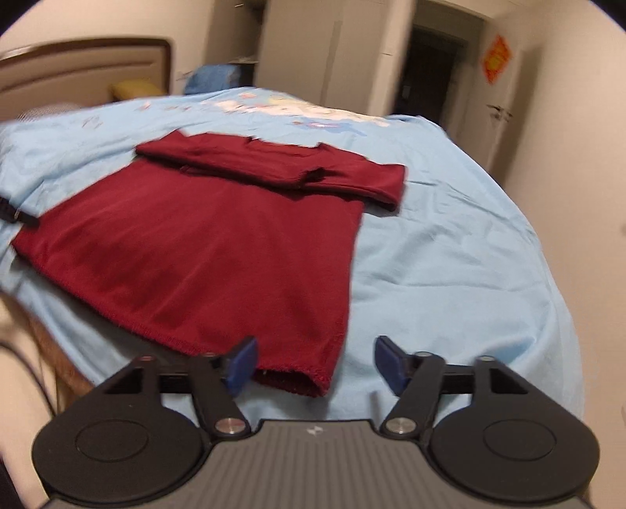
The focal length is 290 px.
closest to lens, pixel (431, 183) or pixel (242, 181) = pixel (242, 181)
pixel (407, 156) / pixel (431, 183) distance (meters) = 0.200
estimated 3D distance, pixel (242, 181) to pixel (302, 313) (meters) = 0.277
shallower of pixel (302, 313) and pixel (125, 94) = pixel (302, 313)
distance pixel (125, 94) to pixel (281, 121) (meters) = 1.486
